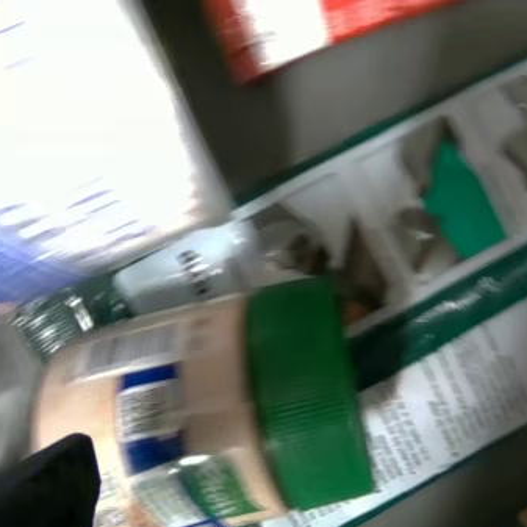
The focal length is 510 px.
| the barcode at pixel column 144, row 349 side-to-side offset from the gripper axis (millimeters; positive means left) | 45 |
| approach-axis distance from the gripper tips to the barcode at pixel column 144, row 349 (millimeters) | 41 |
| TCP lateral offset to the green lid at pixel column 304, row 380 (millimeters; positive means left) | 3 |
